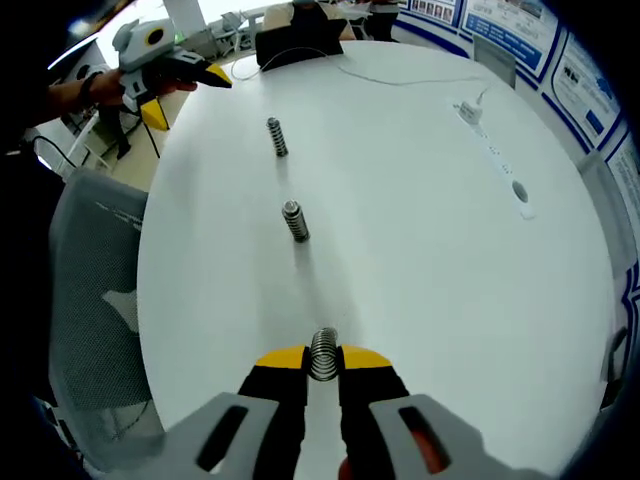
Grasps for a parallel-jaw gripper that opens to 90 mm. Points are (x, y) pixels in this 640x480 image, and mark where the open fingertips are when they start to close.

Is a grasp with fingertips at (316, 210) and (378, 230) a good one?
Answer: No

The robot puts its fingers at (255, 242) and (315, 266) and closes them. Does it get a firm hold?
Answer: No

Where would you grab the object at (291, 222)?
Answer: [[291, 253], [301, 199]]

